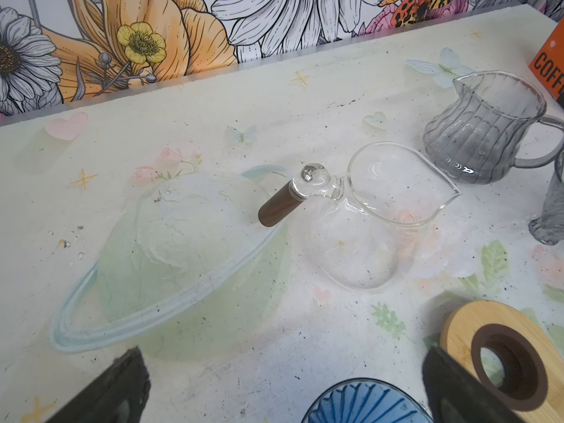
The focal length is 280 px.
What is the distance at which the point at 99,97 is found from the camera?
0.424 metres

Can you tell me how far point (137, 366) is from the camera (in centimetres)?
8.9

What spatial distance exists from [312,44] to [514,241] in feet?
1.416

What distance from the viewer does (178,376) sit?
0.805 ft

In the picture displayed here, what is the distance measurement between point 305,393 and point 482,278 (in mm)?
215

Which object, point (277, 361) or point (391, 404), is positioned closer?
point (391, 404)

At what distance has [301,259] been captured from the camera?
0.986 feet

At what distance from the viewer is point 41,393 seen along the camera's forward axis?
9.30 inches

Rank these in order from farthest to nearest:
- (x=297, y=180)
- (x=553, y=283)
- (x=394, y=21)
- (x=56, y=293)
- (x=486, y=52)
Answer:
(x=394, y=21) → (x=486, y=52) → (x=553, y=283) → (x=56, y=293) → (x=297, y=180)

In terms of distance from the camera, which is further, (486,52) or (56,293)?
(486,52)

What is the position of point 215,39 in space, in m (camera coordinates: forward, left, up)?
(0.442, 0.105, 0.254)

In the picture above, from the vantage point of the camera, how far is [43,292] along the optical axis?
27.4cm

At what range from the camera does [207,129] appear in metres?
0.386

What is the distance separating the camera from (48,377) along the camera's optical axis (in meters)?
0.242

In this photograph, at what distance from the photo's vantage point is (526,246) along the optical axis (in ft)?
1.044

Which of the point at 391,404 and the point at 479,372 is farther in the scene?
the point at 479,372

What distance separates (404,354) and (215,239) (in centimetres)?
21.2

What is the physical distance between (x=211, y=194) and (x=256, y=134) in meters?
0.106

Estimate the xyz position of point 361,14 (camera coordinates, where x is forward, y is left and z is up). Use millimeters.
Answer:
(510, -146, 339)

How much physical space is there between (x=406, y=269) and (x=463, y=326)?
69mm

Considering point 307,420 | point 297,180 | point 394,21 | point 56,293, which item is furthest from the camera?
point 394,21

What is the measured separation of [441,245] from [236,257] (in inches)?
8.94

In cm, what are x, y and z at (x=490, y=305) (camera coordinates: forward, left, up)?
(25.8, -19.1, -8.0)
